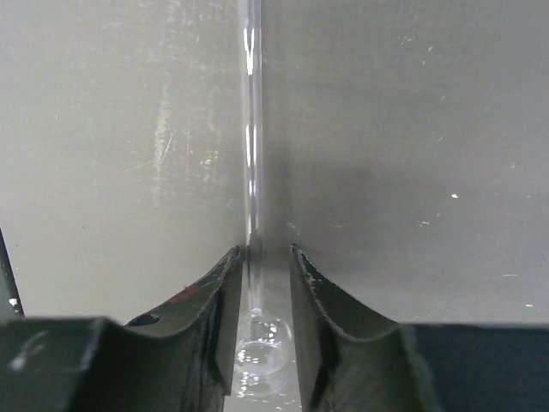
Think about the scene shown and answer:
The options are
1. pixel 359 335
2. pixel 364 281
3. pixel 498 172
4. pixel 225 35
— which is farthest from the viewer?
pixel 364 281

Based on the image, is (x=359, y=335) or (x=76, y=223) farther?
(x=76, y=223)

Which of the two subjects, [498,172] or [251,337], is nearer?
[498,172]

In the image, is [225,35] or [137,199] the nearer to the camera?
[225,35]

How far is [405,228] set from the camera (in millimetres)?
145

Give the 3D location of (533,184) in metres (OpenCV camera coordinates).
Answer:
(0.105, -0.010, 0.134)

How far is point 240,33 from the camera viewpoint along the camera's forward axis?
4.35 inches

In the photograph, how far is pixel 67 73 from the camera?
4.60 inches

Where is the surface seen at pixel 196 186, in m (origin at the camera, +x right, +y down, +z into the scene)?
(-0.032, -0.009, 0.137)

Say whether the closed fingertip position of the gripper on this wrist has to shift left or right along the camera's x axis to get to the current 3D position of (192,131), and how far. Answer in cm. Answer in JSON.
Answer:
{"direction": "left", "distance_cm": 2.7}

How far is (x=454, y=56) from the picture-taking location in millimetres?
113

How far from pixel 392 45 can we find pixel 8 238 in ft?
0.58

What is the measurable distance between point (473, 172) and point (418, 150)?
0.03 meters

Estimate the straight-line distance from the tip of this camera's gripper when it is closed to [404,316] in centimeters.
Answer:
7.9

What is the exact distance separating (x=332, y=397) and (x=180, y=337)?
0.03 meters

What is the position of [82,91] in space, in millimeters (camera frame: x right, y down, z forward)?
(-69, -42, 120)

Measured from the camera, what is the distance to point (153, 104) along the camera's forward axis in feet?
0.40

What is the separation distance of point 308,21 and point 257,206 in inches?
2.76

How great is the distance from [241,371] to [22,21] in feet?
0.60

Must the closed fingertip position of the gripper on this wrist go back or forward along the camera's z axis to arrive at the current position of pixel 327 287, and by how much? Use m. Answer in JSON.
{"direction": "back", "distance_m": 0.051}

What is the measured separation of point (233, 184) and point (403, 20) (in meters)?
0.08

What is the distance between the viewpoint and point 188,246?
150mm

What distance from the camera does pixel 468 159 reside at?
0.425ft

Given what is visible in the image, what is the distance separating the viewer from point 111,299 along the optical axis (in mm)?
165

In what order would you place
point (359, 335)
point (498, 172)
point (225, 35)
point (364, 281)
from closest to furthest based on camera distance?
point (359, 335) < point (225, 35) < point (498, 172) < point (364, 281)

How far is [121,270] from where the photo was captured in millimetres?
157

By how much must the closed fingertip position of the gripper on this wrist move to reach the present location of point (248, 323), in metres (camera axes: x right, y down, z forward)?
(-0.010, 0.038, 0.023)
